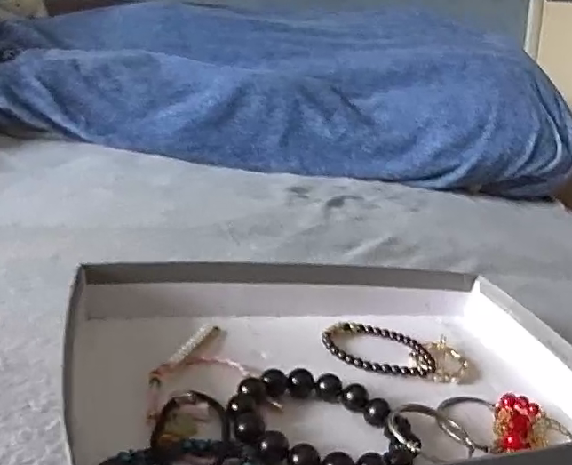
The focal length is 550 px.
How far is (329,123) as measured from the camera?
3.381 ft

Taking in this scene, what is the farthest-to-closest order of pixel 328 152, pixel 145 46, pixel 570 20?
1. pixel 570 20
2. pixel 145 46
3. pixel 328 152

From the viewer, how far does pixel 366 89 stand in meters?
1.11

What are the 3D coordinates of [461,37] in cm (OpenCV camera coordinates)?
(43.3, -48.5, 123.0)

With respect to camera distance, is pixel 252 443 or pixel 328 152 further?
pixel 328 152

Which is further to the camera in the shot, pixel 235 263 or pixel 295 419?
pixel 235 263

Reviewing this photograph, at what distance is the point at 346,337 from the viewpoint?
347mm

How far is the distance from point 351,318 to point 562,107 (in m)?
1.01

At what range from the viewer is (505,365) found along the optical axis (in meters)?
0.35

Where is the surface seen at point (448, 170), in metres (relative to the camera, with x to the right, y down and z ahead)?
(0.313, -0.130, 1.029)

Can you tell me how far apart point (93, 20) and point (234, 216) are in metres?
0.90

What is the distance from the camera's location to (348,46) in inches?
47.35

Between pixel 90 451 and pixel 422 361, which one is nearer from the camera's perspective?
pixel 90 451

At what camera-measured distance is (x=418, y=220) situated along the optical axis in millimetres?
707

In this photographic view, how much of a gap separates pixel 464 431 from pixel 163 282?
195mm

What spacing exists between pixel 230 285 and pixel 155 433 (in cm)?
13.8

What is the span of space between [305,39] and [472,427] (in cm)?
108.0

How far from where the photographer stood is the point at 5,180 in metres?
0.63

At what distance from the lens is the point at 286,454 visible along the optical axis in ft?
0.72

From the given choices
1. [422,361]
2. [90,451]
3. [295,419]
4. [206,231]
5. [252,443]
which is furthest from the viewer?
[206,231]

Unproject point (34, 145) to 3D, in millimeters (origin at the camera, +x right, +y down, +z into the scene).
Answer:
(-420, -167, 870)

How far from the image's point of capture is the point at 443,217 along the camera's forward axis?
2.525 feet

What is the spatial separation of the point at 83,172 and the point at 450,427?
0.59 metres
